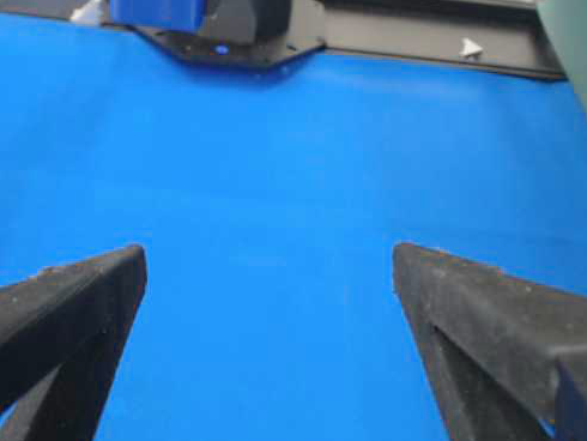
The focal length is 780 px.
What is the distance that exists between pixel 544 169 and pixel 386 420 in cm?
31.9

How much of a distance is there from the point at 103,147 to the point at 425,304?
518 mm

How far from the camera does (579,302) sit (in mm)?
107

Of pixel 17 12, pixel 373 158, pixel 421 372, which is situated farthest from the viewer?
pixel 17 12

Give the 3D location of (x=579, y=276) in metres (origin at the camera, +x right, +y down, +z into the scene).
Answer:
(0.218, 0.042, 0.596)

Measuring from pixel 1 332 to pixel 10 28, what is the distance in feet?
2.269

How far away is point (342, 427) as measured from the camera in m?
0.463

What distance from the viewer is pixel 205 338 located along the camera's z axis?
0.494 meters

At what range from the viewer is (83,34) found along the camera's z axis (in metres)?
0.730

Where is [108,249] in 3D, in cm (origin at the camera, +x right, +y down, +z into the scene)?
(-12.8, 2.0, 53.8)

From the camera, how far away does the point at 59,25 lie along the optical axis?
0.735 m

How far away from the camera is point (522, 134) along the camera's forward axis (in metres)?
0.724

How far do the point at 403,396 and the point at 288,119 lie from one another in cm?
29.1

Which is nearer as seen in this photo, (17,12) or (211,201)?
(211,201)

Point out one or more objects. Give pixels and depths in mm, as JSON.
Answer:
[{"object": "black frame rail", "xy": [418, 34], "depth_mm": 837}]

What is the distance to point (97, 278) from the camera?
0.126 m

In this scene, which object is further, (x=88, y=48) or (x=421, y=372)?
(x=88, y=48)

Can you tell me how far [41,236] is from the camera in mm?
535
